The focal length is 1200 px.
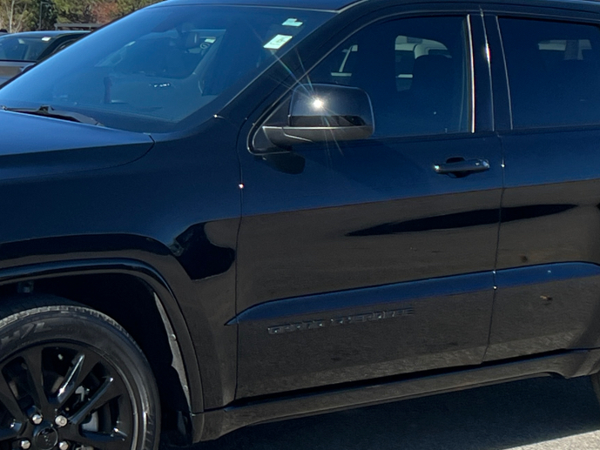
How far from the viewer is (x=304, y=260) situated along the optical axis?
400 centimetres

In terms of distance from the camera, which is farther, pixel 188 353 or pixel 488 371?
pixel 488 371

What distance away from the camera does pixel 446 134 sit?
14.7 feet

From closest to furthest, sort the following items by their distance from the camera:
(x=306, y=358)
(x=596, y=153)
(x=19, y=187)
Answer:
(x=19, y=187) → (x=306, y=358) → (x=596, y=153)

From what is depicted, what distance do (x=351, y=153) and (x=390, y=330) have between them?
64cm

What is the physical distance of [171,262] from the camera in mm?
3695

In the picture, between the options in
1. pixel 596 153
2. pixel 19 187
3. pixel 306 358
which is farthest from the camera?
pixel 596 153

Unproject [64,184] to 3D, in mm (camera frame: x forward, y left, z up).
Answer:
(3534, 702, 120)

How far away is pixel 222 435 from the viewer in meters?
4.26

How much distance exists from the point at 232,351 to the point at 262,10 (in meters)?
1.39

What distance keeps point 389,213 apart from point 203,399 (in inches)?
36.7

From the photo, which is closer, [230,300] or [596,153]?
[230,300]

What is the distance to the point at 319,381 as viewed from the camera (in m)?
4.15

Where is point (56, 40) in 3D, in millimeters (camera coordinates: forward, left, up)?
(16001, 3280, 2487)

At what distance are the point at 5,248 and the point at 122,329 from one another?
1.61ft

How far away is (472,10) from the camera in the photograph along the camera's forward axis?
4.73m

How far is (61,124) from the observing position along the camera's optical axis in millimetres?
4042

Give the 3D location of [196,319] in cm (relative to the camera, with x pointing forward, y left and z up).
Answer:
(378, 33, -30)

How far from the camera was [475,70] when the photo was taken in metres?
4.66

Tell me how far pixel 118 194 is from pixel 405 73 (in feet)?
4.49

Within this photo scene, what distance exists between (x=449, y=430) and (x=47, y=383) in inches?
88.5

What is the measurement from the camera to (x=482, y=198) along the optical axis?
4.48 metres
